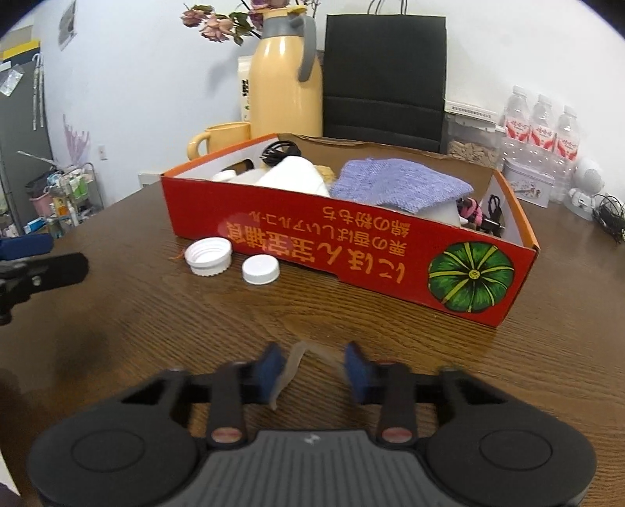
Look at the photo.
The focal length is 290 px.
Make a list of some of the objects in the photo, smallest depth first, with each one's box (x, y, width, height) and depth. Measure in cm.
red cardboard box: [161, 135, 378, 191]; 17.2 cm
blue cloth: [330, 159, 143, 55]; 18.8 cm
white plastic bottle cap: [242, 254, 38, 31]; 22.7 cm
white plastic bottle cap: [185, 237, 47, 39]; 23.1 cm
white plastic bottle cap: [211, 169, 26, 13]; 29.1 cm
black coiled cable: [261, 140, 41, 27]; 29.5 cm
yellow thermos jug: [249, 5, 74, 133]; 40.7 cm
clear plastic bottle: [502, 86, 28, 56]; 41.3 cm
clear plastic container: [441, 112, 64, 56]; 43.5 cm
black paper bag: [323, 14, 123, 138]; 44.7 cm
yellow mug: [187, 121, 64, 39]; 48.6 cm

